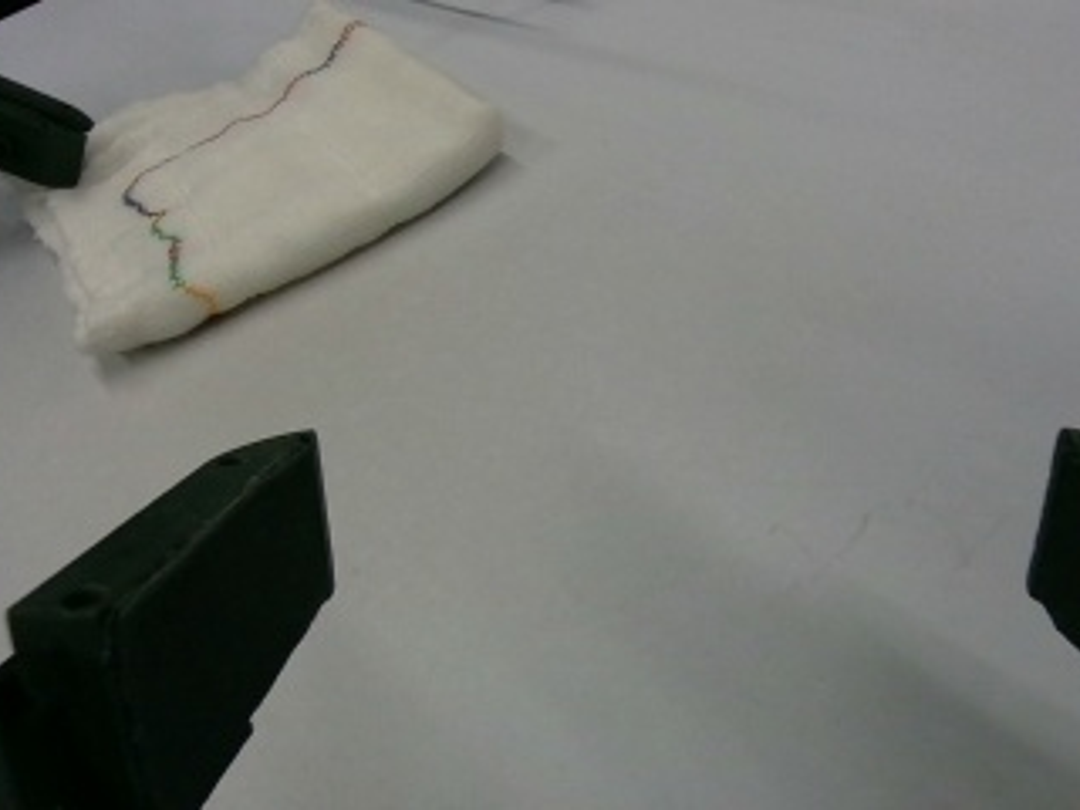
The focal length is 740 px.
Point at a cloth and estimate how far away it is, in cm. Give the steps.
Location: (254, 173)
Opposite edges: (64, 276), (434, 73)
Apparent size = √((434 − 64)² + (276 − 73)²) = 422 px
Physical size ≈ 13.9 cm
Depth = focal length × physical size ÷ apparent size = 740 × 13.9 ÷ 422 = 24.4 cm
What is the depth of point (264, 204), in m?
0.231
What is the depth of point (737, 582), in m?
0.139
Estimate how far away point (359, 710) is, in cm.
13.9
